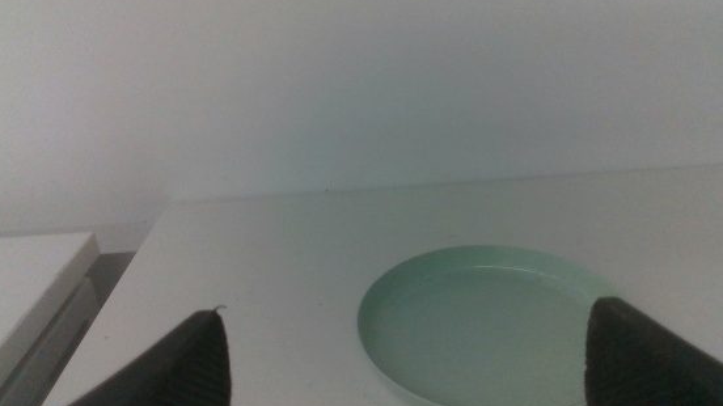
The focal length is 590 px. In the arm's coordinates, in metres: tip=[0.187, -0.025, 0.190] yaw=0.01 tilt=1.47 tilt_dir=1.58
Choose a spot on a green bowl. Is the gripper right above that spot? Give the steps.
Green bowl: at (485, 330)
Where the gripper would land: below the picture
Error right in the picture ≈ 0.062 m
Error up in the picture ≈ 0.237 m
Picture right, in the arm's axes = (cos(yaw), sin(yaw)) = (cos(0.01), sin(0.01)) = (1.000, 0.010)
Picture up, in the arm's axes = (-sin(yaw), cos(yaw)) = (-0.010, 1.000)
Move = error right × picture right + error up × picture up = 0.062 × (1.000, 0.010) + 0.237 × (-0.010, 1.000) = (0.060, 0.238) m
New position = tip + move = (0.187, -0.025) + (0.060, 0.238) = (0.247, 0.213) m
Distance to move = √(0.060² + 0.238²) = 0.245 m
Lined up (within 0.02 m)? 0.245 ≥ 0.02, so no
